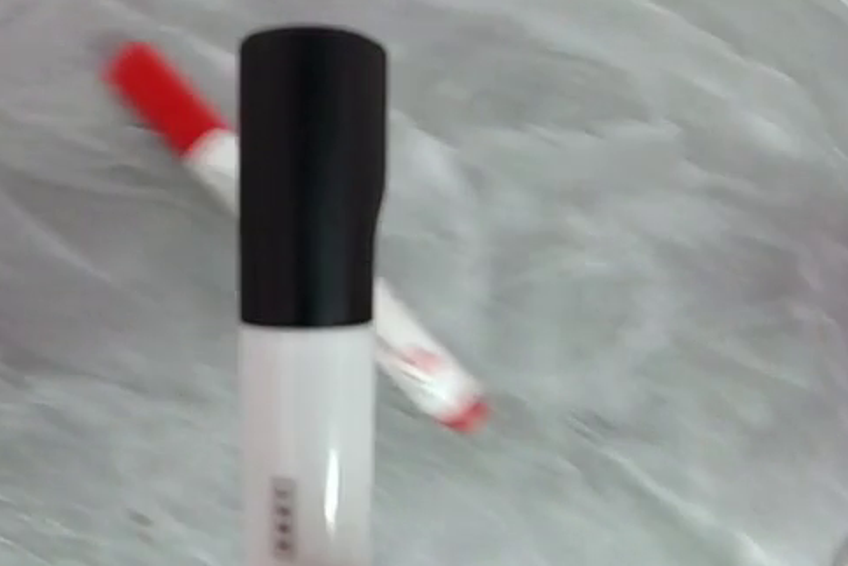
In the image, the red cap seen at [141, 74] is, relative to the black cap seen at [310, 81], on the left.
versus the black cap seen at [310, 81], the red cap seen at [141, 74] in camera depth: farther
